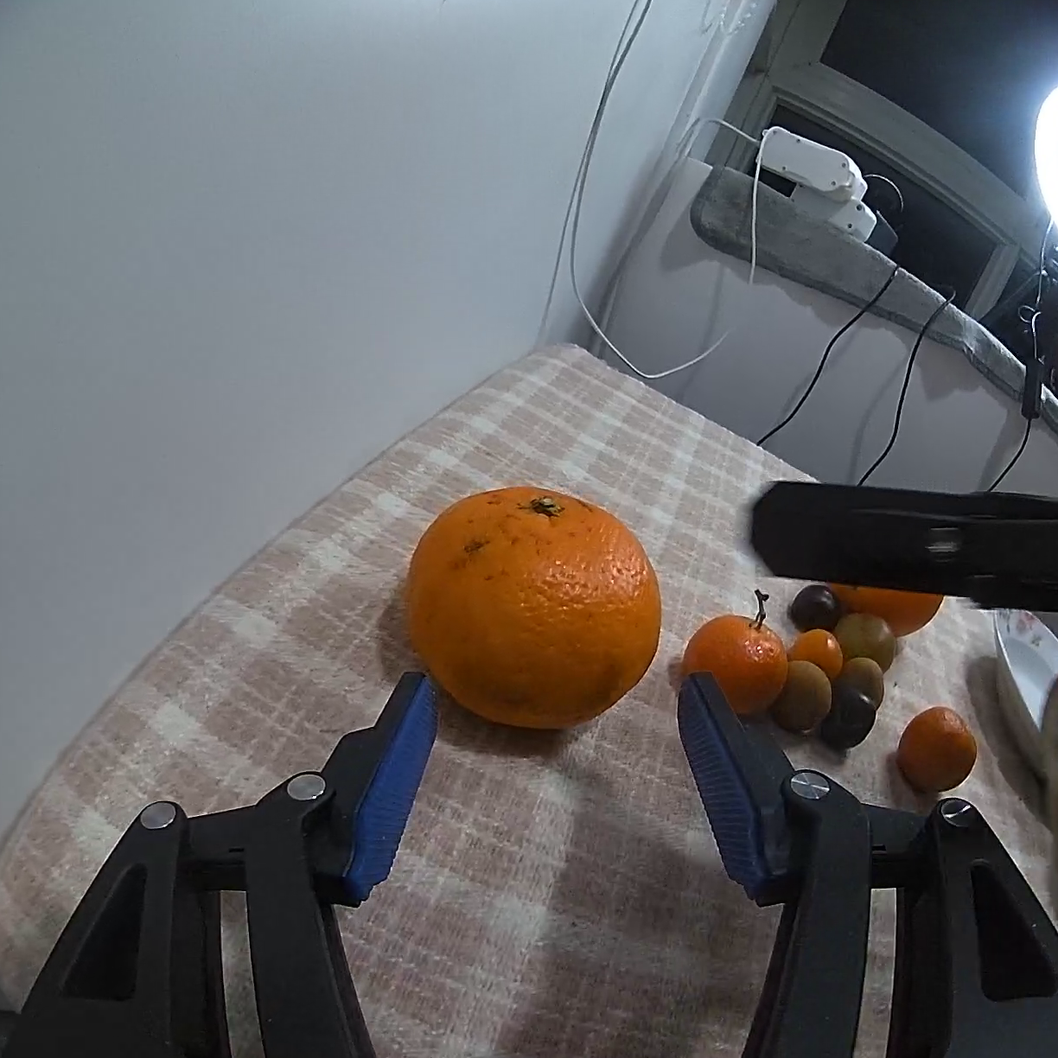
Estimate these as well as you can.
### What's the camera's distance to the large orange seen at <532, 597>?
It's about 12.4 centimeters away.

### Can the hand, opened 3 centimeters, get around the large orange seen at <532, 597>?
no

